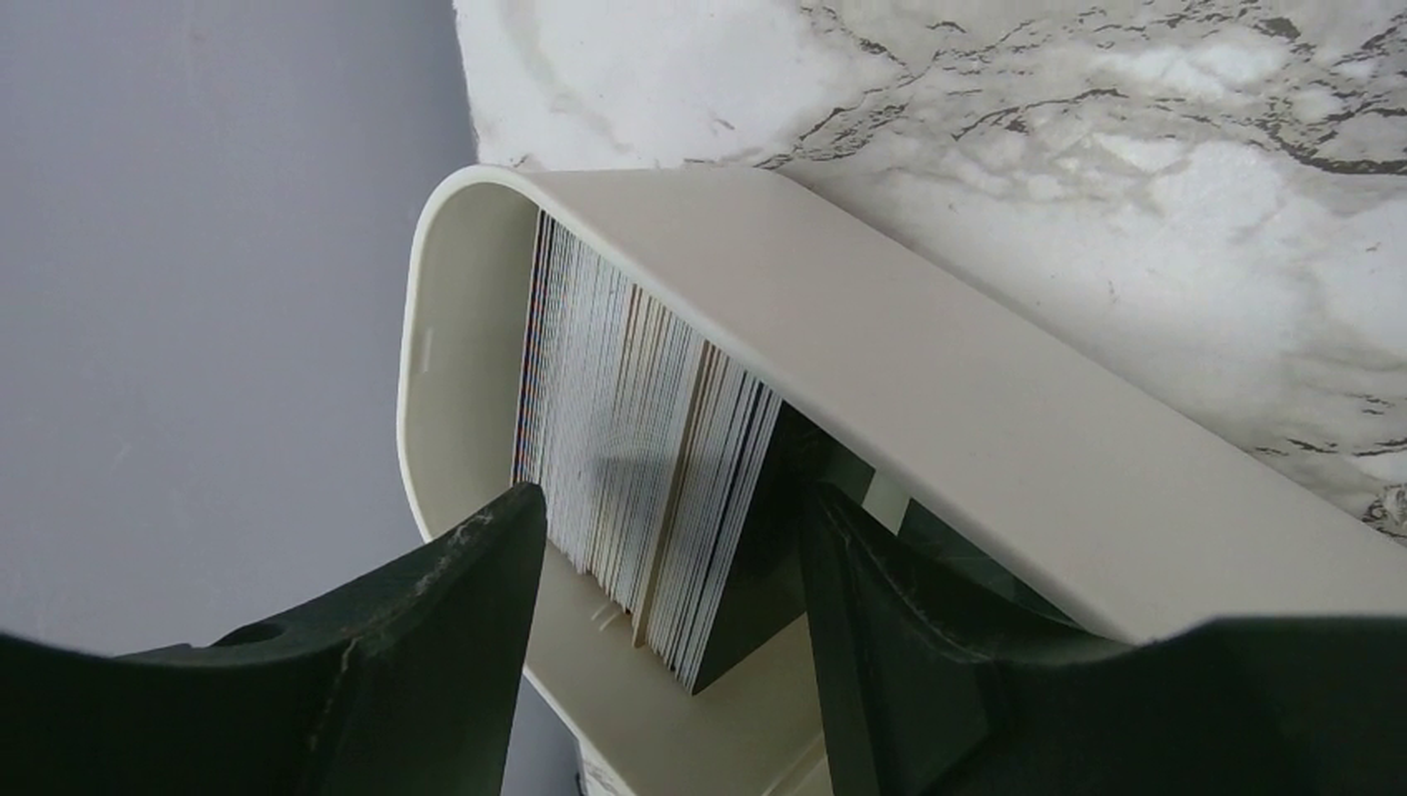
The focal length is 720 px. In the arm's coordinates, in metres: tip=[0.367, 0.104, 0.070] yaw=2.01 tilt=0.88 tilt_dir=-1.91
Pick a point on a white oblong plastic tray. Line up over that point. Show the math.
White oblong plastic tray: pixel (1160, 534)
Where the gripper would land: (678, 496)
Error right in the image ~ 0.085 m
Error up in the image ~ 0.016 m (as if seen from straight overhead; perspective puts the point's pixel below the landing spot)
Image right, in the arm's axes = (cos(yaw), sin(yaw)) = (cos(2.01), sin(2.01)) = (-0.425, 0.905)
Image up, in the arm's axes = (-sin(yaw), cos(yaw)) = (-0.905, -0.425)
Move = error right * image right + error up * image up = 0.085 * (-0.425, 0.905) + 0.016 * (-0.905, -0.425) = (-0.051, 0.070) m
Goal = tip + move = (0.367, 0.104) + (-0.051, 0.070) = (0.316, 0.174) m
Length of the move = sqrt((-0.051)**2 + 0.070**2) = 0.087 m
Lined up before the move (within 0.02 m)? 0.087 >= 0.02, so no
